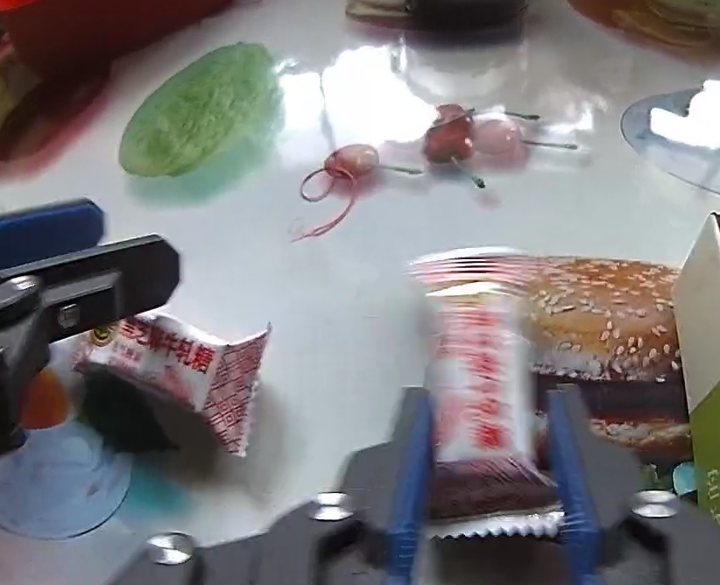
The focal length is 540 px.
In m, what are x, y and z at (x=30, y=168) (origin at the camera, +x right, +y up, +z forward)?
(-0.172, 0.058, 0.233)

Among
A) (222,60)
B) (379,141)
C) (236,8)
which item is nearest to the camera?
(379,141)

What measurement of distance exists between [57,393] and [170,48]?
0.194 metres

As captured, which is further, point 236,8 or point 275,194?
point 236,8

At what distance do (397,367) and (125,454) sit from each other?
0.085 meters

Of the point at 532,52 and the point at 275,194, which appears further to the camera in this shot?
the point at 532,52

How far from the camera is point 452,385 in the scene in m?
0.113

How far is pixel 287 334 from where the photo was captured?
155 mm

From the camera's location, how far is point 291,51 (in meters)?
0.237

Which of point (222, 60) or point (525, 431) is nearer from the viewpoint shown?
point (525, 431)

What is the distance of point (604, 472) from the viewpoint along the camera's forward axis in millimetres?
81

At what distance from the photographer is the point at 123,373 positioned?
142mm

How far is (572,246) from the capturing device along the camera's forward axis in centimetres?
15.2

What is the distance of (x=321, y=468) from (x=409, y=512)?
0.056 metres

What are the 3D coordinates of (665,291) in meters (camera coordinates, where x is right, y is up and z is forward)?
(0.087, 0.000, 0.137)

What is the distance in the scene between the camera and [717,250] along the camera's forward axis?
0.324 ft

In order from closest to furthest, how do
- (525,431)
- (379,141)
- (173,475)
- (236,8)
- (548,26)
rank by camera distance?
1. (525,431)
2. (173,475)
3. (379,141)
4. (548,26)
5. (236,8)

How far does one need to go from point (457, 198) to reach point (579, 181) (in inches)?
1.62

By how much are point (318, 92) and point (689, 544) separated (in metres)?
0.205

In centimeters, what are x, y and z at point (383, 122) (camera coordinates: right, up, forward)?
(0.7, 6.4, 19.6)

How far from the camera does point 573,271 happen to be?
14.7 centimetres

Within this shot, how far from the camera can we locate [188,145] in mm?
212

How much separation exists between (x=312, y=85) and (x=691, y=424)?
191 millimetres
